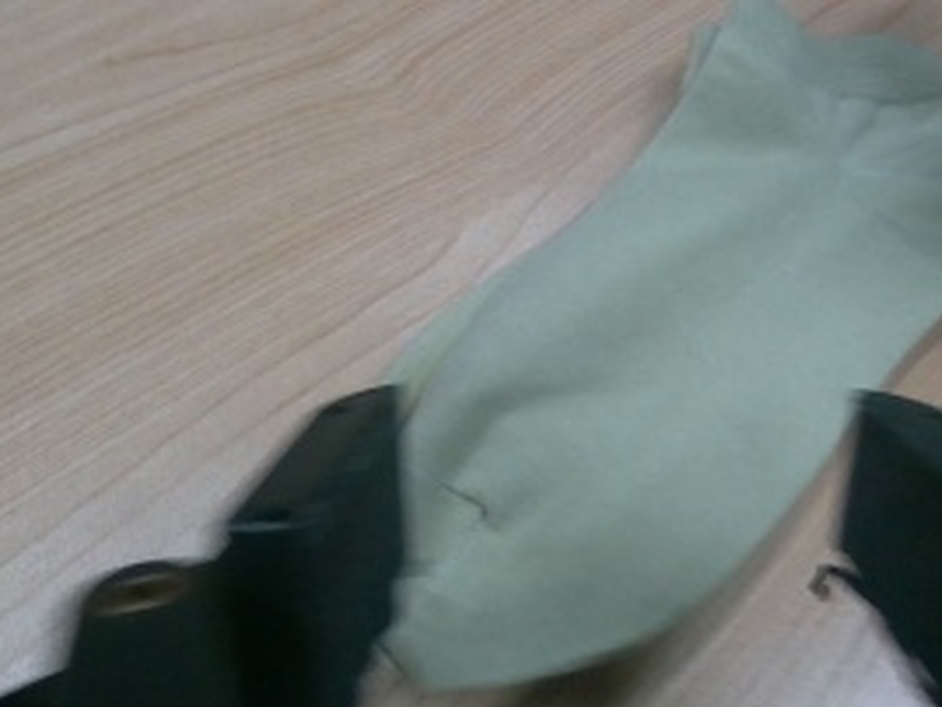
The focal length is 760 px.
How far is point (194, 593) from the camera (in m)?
0.065
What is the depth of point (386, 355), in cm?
15.7
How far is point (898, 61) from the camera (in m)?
0.195
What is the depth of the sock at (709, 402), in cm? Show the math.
Physical size ≈ 7.2 cm
Endpoints: (545, 243), (799, 489)
Apparent size = sqrt((799 - 545)^2 + (489 - 243)^2) = 354 px
Distance = focal length * physical size / apparent size = 760 * 7.2 / 354 = 15.5 cm
